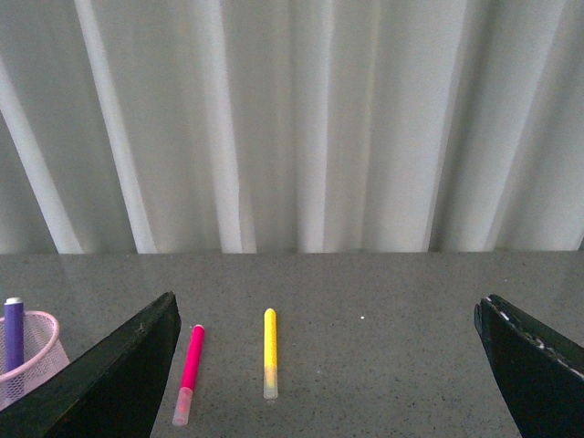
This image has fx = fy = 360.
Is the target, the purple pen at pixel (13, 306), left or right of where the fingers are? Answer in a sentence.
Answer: Aligning the TCP with the purple pen at pixel (13, 306) requires a shift to the left.
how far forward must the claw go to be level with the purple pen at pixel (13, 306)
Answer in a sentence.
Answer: The fingertips would draw even with the purple pen at pixel (13, 306) after a forward move of 0.163 meters.
